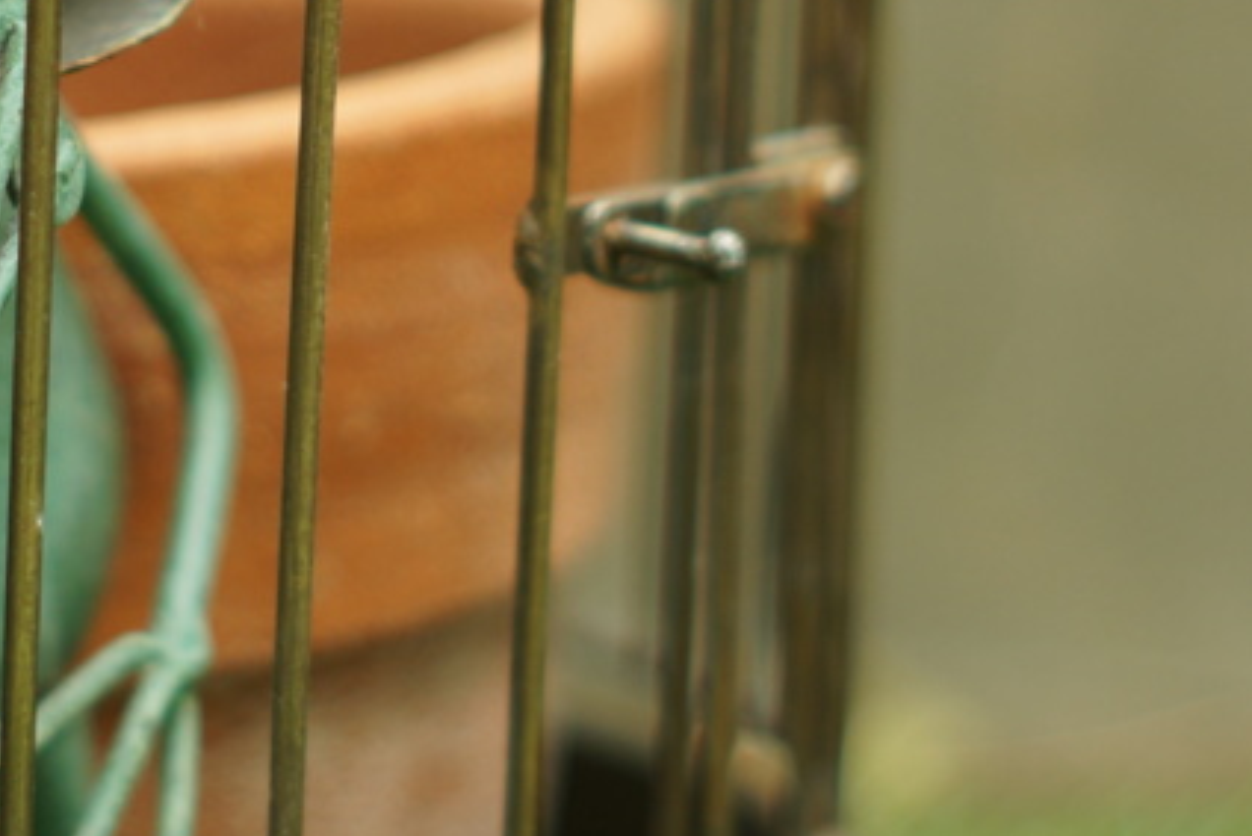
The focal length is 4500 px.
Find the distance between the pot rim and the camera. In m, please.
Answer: 0.460
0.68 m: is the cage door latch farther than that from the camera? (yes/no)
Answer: No
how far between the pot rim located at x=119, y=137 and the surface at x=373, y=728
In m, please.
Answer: 0.074
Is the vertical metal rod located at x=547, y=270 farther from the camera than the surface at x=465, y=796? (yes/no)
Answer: No
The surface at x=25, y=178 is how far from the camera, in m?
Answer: 0.378
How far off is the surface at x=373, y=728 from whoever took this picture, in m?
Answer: 0.486
